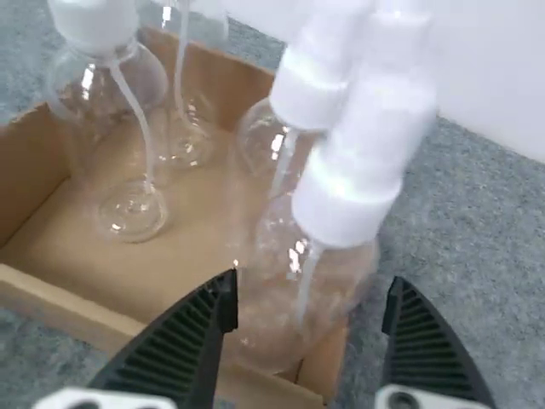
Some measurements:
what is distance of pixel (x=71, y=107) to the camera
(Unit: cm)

I'd say 14.0 centimetres.

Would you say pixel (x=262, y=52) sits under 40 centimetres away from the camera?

yes

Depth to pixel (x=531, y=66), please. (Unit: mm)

I'd estimate 270 millimetres.

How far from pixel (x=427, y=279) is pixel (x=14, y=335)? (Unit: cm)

Just about 21.1 centimetres.

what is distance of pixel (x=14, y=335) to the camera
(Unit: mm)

Depth: 165 millimetres.

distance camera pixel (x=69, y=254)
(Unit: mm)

I'd estimate 189 millimetres.

